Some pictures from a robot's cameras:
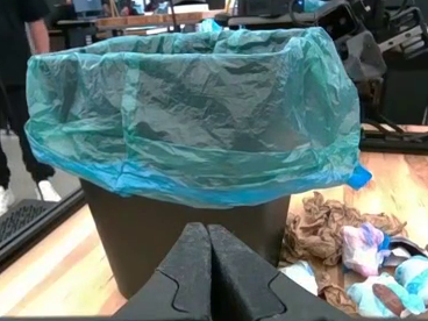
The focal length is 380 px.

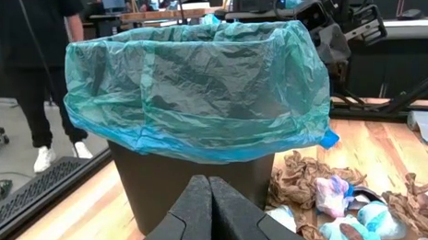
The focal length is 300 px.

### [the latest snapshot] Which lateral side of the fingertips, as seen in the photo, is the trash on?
right

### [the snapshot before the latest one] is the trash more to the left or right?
right

